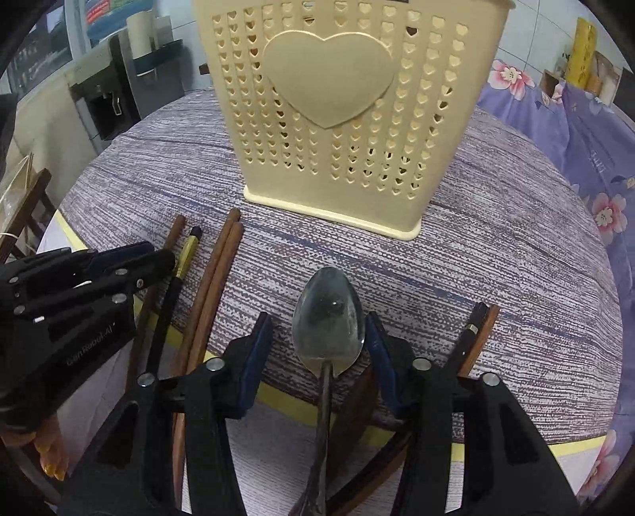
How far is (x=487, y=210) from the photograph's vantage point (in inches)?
6.82

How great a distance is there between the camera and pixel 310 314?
11.1 cm

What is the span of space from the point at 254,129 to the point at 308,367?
0.13 meters

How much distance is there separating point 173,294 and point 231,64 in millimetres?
133

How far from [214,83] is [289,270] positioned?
117mm

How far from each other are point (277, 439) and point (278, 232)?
123 millimetres

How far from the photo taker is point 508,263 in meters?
0.14

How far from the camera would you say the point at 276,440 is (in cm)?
9.2

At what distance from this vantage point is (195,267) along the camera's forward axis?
0.472 feet

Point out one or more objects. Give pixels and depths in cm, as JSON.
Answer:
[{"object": "cream utensil holder", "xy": [333, 115], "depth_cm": 9.8}, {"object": "spoon", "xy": [327, 313], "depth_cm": 11.0}]

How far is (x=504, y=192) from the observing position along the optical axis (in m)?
0.19

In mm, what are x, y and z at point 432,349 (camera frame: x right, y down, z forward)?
(62, 51, 116)

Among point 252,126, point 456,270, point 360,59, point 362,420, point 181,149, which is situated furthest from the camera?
point 181,149

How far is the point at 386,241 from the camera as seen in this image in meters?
0.15

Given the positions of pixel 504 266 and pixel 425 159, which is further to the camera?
pixel 504 266

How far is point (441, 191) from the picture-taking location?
18.2cm

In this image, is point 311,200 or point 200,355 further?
point 311,200

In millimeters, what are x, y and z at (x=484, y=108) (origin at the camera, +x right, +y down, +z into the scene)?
(414, -370, 419)
